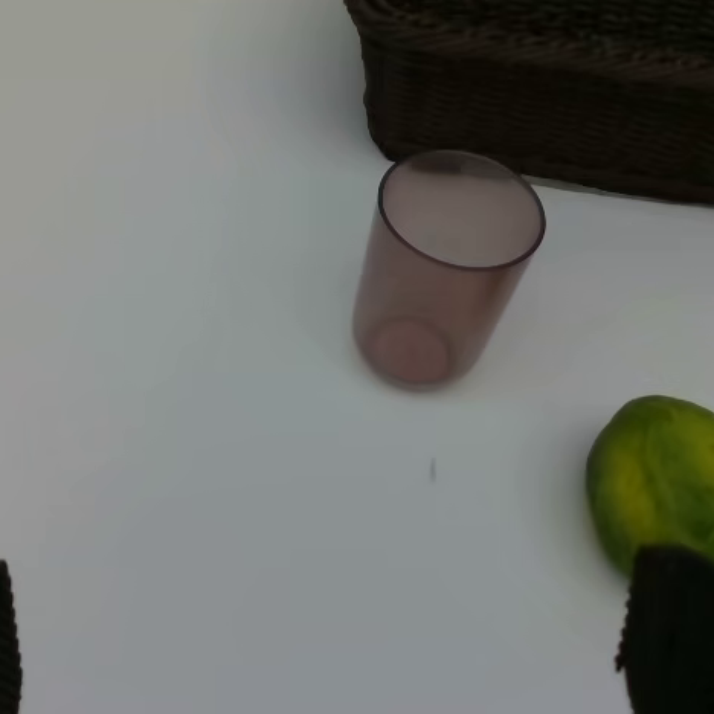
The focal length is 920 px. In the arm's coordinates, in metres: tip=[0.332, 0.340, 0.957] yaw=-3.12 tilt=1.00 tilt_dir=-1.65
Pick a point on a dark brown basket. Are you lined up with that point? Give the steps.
Dark brown basket: pixel (630, 87)
Going straight down, the gripper lands: below the picture
Error right in the picture: about 0.190 m
Error up in the picture: about 0.319 m
Picture right, in the arm's axes = (cos(yaw), sin(yaw)) = (cos(-3.12), sin(-3.12)) = (-1.000, -0.022)
Picture up, in the arm's axes = (-sin(yaw), cos(yaw)) = (0.022, -1.000)
Move = error right * picture right + error up * picture up = 0.190 * (-1.000, -0.022) + 0.319 * (0.022, -1.000) = (-0.183, -0.323) m
Target = tip + move = (0.332, 0.340) + (-0.183, -0.323) = (0.149, 0.017) m
Length of the move = sqrt((-0.183)^2 + (-0.323)^2) = 0.371 m
Lined up (within 0.02 m)? 0.371 >= 0.02, so no
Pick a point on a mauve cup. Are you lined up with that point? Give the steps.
Mauve cup: pixel (458, 229)
Going straight down, the gripper lands: below the picture
Error right in the picture: about 0.097 m
Error up in the picture: about 0.227 m
Picture right, in the arm's axes = (cos(yaw), sin(yaw)) = (cos(-3.12), sin(-3.12)) = (-1.000, -0.022)
Picture up, in the arm's axes = (-sin(yaw), cos(yaw)) = (0.022, -1.000)
Move = error right * picture right + error up * picture up = 0.097 * (-1.000, -0.022) + 0.227 * (0.022, -1.000) = (-0.092, -0.229) m
Target = tip + move = (0.332, 0.340) + (-0.092, -0.229) = (0.240, 0.111) m
Length of the move = sqrt((-0.092)^2 + (-0.229)^2) = 0.247 m
Lined up (within 0.02 m)? 0.247 >= 0.02, so no
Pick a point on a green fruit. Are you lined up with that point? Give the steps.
Green fruit: pixel (667, 469)
Going straight down, the gripper lands: below the picture
Error right in the picture: about 0.171 m
Error up in the picture: about 0.119 m
Picture right, in the arm's axes = (cos(yaw), sin(yaw)) = (cos(-3.12), sin(-3.12)) = (-1.000, -0.022)
Picture up, in the arm's axes = (-sin(yaw), cos(yaw)) = (0.022, -1.000)
Move = error right * picture right + error up * picture up = 0.171 * (-1.000, -0.022) + 0.119 * (0.022, -1.000) = (-0.168, -0.123) m
Target = tip + move = (0.332, 0.340) + (-0.168, -0.123) = (0.164, 0.217) m
Length of the move = sqrt((-0.168)^2 + (-0.123)^2) = 0.208 m
Lined up (within 0.02 m)? 0.208 >= 0.02, so no
